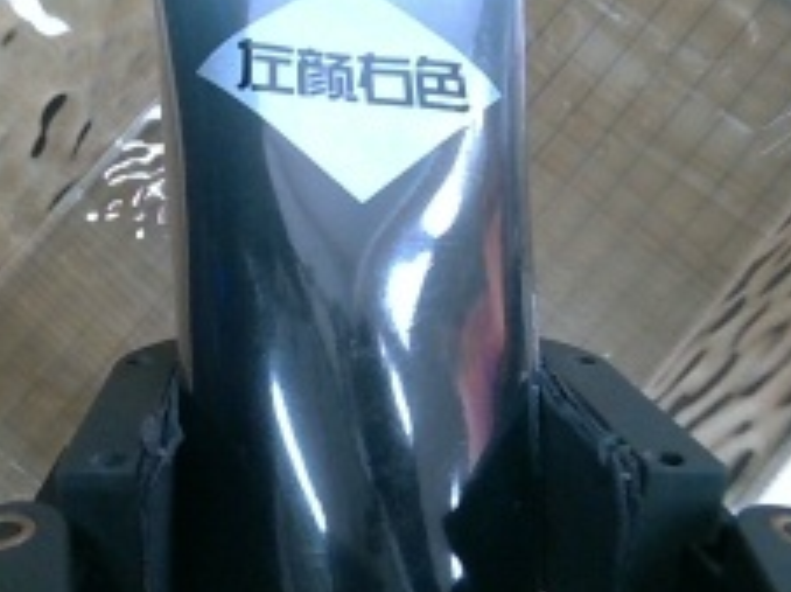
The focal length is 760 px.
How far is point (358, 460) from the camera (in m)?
0.074
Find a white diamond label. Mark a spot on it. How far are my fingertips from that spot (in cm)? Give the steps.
Where the fingertips would meet: at (349, 397), depth ≈ 11.2 cm
White diamond label: at (337, 68), depth ≈ 7.5 cm
Ahead = object depth - fingertip depth = 7.5 - 11.2 = -3.7 cm
Right of the fingertips ≈ -0.4 cm
Down from the fingertips ≈ -3.5 cm
Total distance = √(ahead² + right² + down²) = √((-3.7)² + (-0.4)² + (-3.5)²) = 5.1 cm
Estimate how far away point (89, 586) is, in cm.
7.1
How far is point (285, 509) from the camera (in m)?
0.075
